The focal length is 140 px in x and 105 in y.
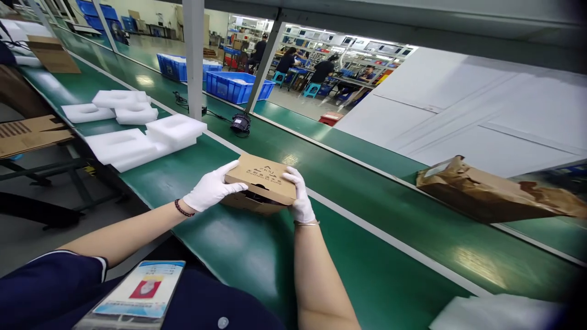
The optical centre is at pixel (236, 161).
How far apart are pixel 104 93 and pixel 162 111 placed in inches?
9.10

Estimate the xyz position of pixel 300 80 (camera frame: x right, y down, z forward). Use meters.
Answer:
(1.817, -3.073, 4.056)

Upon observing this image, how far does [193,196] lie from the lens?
263 mm

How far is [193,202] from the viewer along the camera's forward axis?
258mm

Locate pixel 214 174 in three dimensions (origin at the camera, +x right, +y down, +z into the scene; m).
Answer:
(-0.045, 0.032, 0.284)

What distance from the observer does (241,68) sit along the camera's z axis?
4636mm

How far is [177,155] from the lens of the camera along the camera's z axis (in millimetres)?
551

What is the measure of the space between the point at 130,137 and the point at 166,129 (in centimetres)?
12.1

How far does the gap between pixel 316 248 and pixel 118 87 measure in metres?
1.491

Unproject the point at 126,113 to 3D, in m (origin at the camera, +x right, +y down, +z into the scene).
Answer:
(-0.462, -0.272, 0.597)

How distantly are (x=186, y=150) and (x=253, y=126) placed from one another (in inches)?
18.71

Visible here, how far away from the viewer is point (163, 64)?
45.72 inches

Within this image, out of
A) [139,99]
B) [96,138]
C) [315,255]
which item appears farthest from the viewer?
[139,99]

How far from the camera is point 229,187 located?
281mm

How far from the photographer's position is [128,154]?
0.435 metres

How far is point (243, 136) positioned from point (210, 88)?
0.694m

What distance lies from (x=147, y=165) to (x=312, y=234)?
546 mm

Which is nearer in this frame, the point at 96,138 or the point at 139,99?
the point at 96,138

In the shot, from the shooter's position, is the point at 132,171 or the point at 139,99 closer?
the point at 132,171

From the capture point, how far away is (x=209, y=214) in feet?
1.361

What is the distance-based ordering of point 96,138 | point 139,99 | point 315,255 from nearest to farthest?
point 315,255, point 96,138, point 139,99

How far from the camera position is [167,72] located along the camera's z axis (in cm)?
119.8
